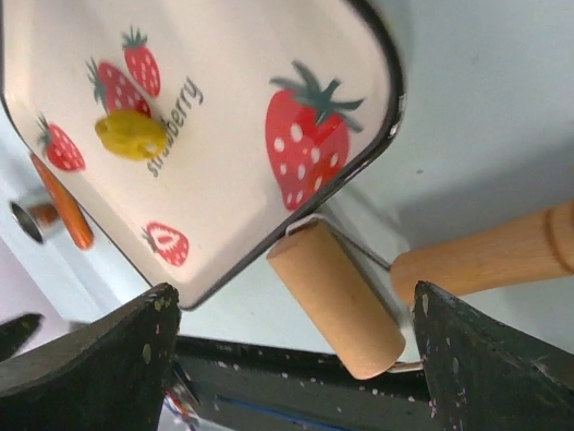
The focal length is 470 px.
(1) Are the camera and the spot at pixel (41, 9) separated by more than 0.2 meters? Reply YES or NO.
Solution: YES.
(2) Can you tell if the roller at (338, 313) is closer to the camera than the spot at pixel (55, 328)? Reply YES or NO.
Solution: YES.
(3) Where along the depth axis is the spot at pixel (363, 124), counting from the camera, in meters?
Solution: Approx. 0.226 meters.
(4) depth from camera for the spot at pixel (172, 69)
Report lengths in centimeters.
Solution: Approx. 29.1 centimeters.
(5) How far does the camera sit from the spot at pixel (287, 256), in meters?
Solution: Approx. 0.263 meters.
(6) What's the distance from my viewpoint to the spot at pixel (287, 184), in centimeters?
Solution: Approx. 28.2 centimeters.
